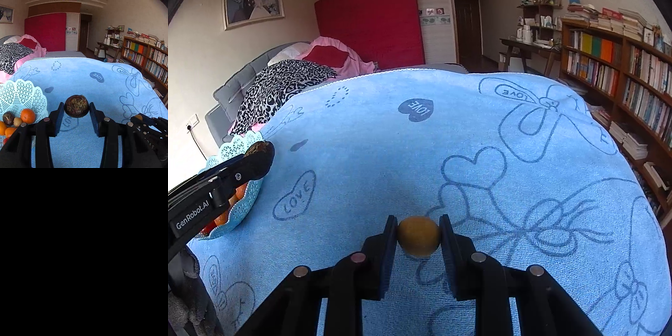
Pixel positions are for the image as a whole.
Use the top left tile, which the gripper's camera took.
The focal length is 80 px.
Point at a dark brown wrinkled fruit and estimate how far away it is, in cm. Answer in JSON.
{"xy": [76, 106], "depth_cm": 11.4}
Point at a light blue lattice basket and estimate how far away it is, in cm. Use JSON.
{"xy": [16, 93], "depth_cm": 19.9}
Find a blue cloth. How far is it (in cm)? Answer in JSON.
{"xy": [77, 77], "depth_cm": 33.1}
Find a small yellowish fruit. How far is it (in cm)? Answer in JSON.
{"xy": [18, 121], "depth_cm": 13.3}
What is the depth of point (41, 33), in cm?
252.2
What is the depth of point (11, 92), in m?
0.191
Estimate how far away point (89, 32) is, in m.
4.516
